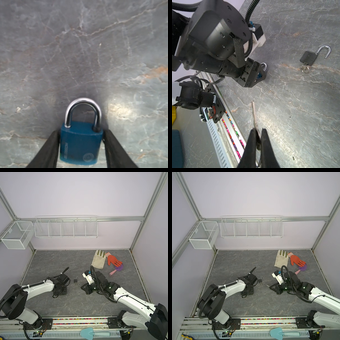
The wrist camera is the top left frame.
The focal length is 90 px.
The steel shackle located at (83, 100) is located 1.5 in from the end effector's fingertips.
